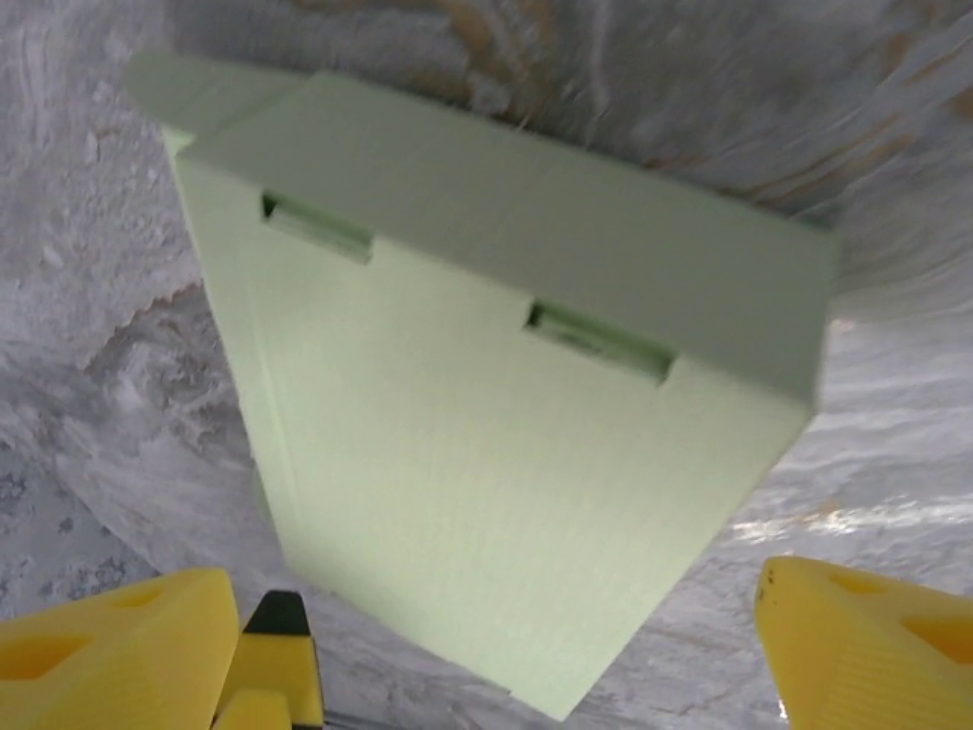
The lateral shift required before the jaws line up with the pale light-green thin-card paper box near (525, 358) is 4 mm right.
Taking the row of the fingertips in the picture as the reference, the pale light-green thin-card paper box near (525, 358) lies above it.
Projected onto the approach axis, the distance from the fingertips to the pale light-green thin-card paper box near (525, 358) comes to 9 mm.
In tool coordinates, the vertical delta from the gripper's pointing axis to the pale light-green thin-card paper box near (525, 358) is 36 mm up.
